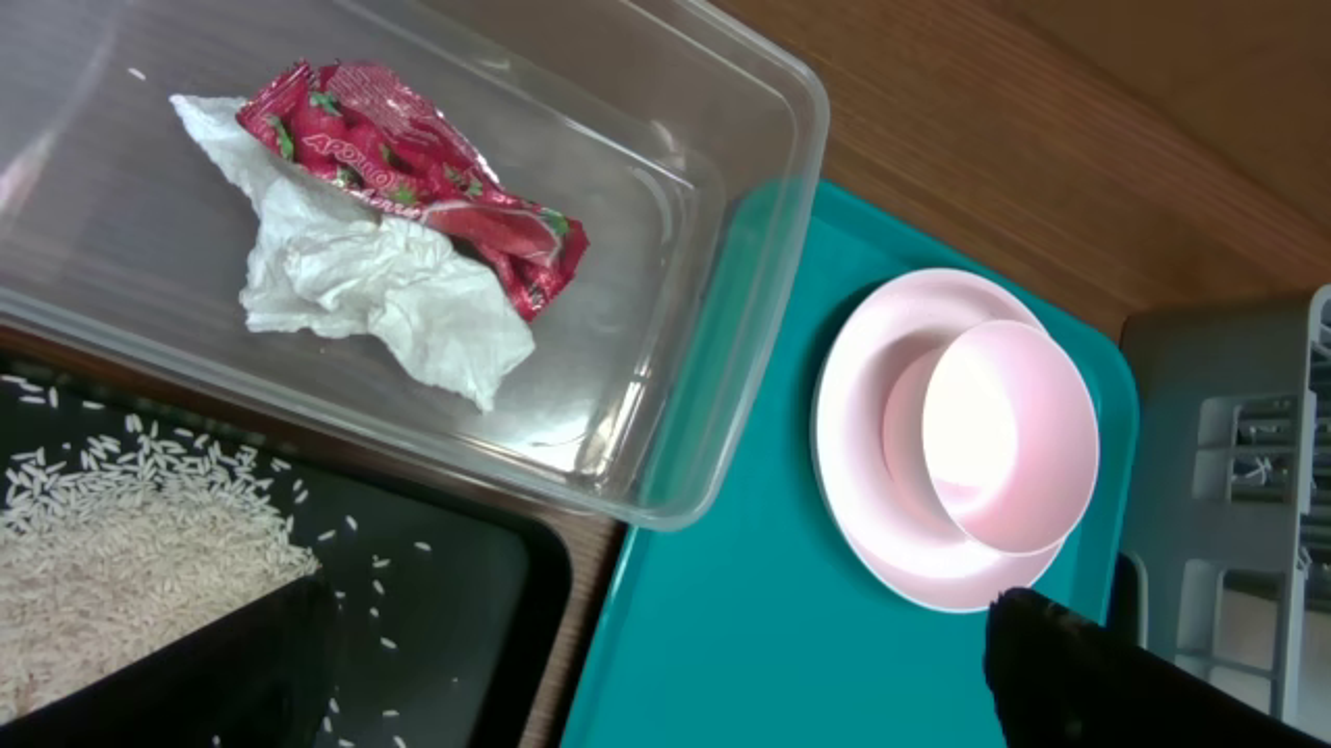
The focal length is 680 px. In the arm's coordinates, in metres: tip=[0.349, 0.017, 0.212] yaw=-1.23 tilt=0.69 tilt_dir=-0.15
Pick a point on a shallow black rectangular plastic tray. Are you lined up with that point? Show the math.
Shallow black rectangular plastic tray: pixel (468, 605)
Where the gripper would land if lowered straight down: (483, 517)
Offset right in the image ≈ -0.004 m
Offset up in the image ≈ -0.038 m
Image right, in the arm's axes = (cos(yaw), sin(yaw)) = (cos(-1.23), sin(-1.23)) = (0.334, -0.942)
Image up, in the arm's axes = (-sin(yaw), cos(yaw)) = (0.942, 0.334)
Move = offset right · image right + offset up · image up = -0.004 · (0.334, -0.942) + (-0.038) · (0.942, 0.334) = (-0.037, -0.009) m
Target = tip + move = (0.349, 0.017) + (-0.037, -0.009) = (0.312, 0.008) m
Distance to move = √((-0.037)² + (-0.009)²) = 0.038 m
Lined up (within 0.02 m)? 0.038 ≥ 0.02, so no
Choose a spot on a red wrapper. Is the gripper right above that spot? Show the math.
Red wrapper: pixel (335, 115)
Where the gripper would land if lowered straight down: (483, 517)
Offset right in the image ≈ -0.066 m
Offset up in the image ≈ 0.152 m
Image right, in the arm's axes = (cos(yaw), sin(yaw)) = (cos(-1.23), sin(-1.23)) = (0.334, -0.942)
Image up, in the arm's axes = (-sin(yaw), cos(yaw)) = (0.942, 0.334)
Move = offset right · image right + offset up · image up = -0.066 · (0.334, -0.942) + 0.152 · (0.942, 0.334) = (0.121, 0.113) m
Target = tip + move = (0.349, 0.017) + (0.121, 0.113) = (0.470, 0.130) m
Distance to move = √(0.121² + 0.113²) = 0.166 m
Lined up (within 0.02 m)? 0.166 ≥ 0.02, so no
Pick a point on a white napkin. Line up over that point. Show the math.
White napkin: pixel (358, 273)
Where the gripper would land if lowered straight down: (483, 517)
Offset right in the image ≈ -0.054 m
Offset up in the image ≈ 0.095 m
Image right, in the arm's axes = (cos(yaw), sin(yaw)) = (cos(-1.23), sin(-1.23)) = (0.334, -0.942)
Image up, in the arm's axes = (-sin(yaw), cos(yaw)) = (0.942, 0.334)
Move = offset right · image right + offset up · image up = -0.054 · (0.334, -0.942) + 0.095 · (0.942, 0.334) = (0.071, 0.083) m
Target = tip + move = (0.349, 0.017) + (0.071, 0.083) = (0.420, 0.100) m
Distance to move = √(0.071² + 0.083²) = 0.109 m
Lined up before the move (within 0.02 m)? 0.109 ≥ 0.02, so no
